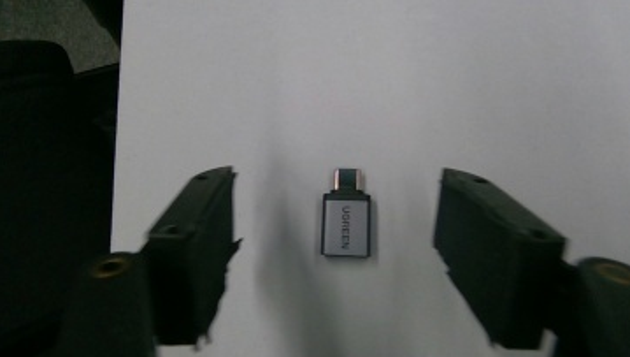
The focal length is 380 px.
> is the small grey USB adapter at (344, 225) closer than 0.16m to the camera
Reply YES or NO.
YES
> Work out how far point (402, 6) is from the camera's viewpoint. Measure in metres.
0.135
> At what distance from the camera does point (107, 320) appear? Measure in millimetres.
51
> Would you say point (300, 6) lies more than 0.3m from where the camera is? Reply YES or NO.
NO
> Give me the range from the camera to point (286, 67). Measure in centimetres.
13.4
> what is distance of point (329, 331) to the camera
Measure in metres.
0.113
